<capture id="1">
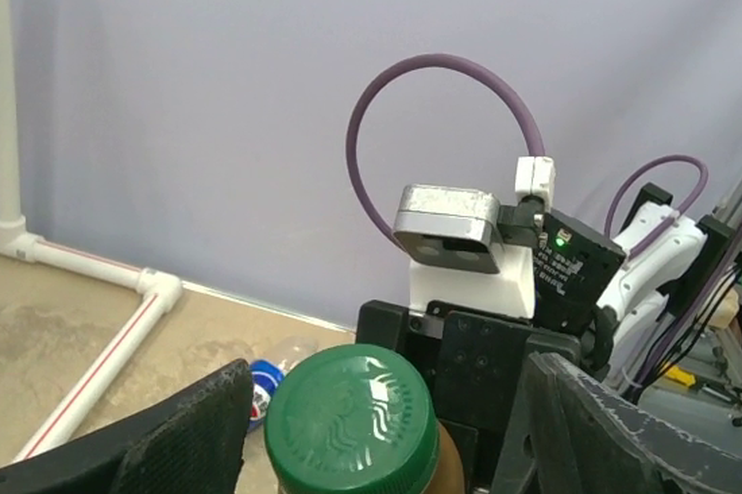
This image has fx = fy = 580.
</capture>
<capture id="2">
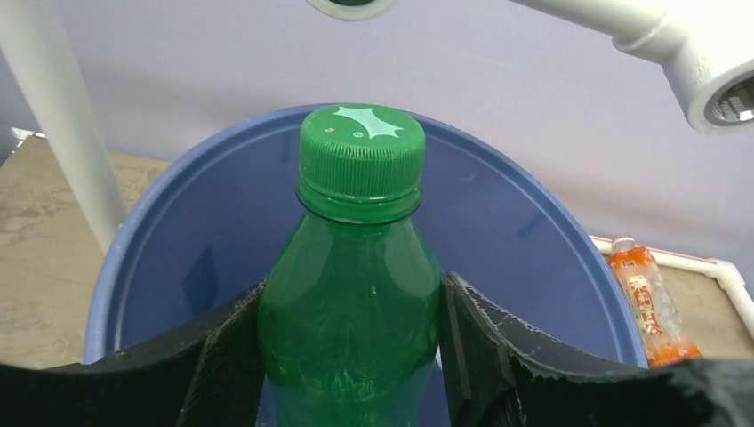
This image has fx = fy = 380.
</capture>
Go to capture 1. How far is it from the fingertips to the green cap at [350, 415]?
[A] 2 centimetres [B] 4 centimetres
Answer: [A]
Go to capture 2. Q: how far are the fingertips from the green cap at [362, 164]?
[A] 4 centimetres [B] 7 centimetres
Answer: [B]
